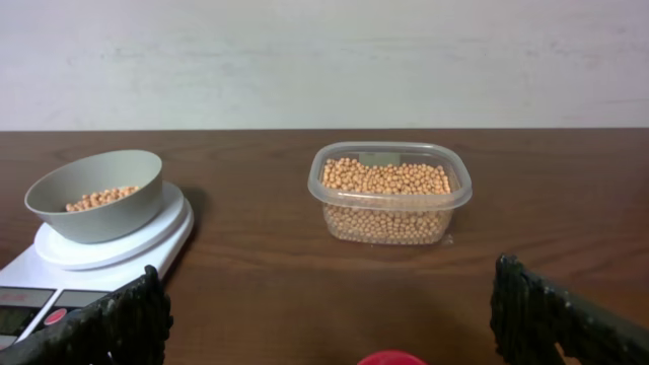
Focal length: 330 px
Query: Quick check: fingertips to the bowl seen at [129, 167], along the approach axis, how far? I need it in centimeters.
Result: about 27 centimeters
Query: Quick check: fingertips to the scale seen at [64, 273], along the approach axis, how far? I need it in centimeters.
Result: about 16 centimeters
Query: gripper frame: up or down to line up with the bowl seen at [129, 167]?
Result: down
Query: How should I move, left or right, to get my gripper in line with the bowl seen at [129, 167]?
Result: left
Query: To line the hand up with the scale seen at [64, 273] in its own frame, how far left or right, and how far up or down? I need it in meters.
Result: 0.24 meters left / 0.13 meters down
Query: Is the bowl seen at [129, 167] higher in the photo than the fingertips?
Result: yes
